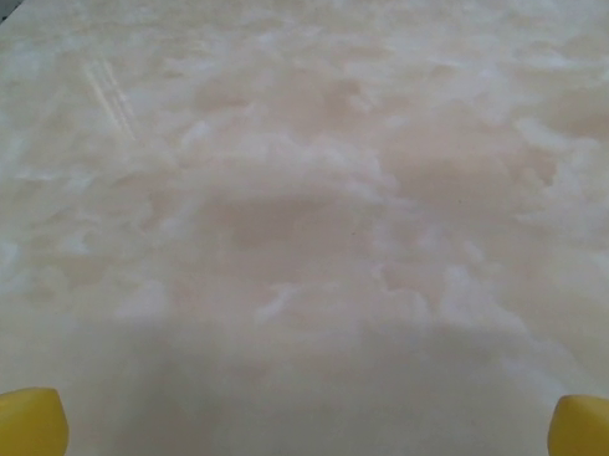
* **range to the surface at (85, 47):** 0.303 m
* **camera-nearest of the surface at (336, 208) and the surface at (277, 314):** the surface at (277, 314)
* **the surface at (546, 136) or the surface at (151, 39) farther away:** the surface at (151, 39)
* **depth at the surface at (108, 5):** 0.336 m
